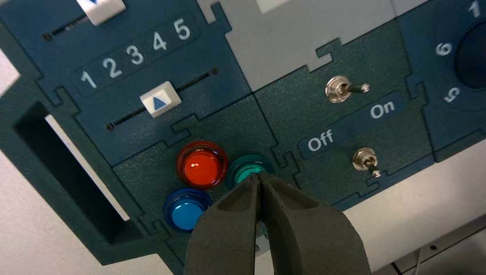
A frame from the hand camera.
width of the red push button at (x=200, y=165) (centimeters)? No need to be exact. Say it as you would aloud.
Three centimetres
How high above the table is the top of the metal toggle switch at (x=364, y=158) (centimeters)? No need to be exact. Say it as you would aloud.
Nine centimetres
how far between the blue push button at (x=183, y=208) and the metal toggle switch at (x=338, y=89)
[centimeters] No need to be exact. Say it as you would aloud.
Twelve centimetres
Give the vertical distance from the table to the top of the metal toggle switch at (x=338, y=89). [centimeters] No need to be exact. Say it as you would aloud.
Eleven centimetres
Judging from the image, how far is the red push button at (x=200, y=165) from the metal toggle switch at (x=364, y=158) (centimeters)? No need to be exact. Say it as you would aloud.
Eleven centimetres
